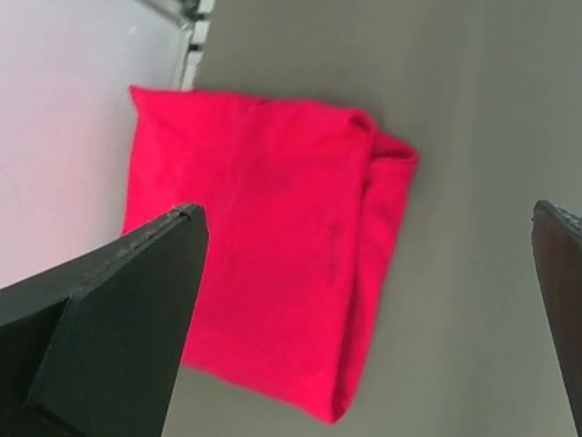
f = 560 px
How far apart sideways are the gripper tips and the red shirt at column 277, row 230, and in what direction? (in cm) Say it as you would aloud.
left by six centimetres

Would a 6.3 centimetres advance of the TCP along its approach vector fall short of the red shirt at column 277, row 230?
yes

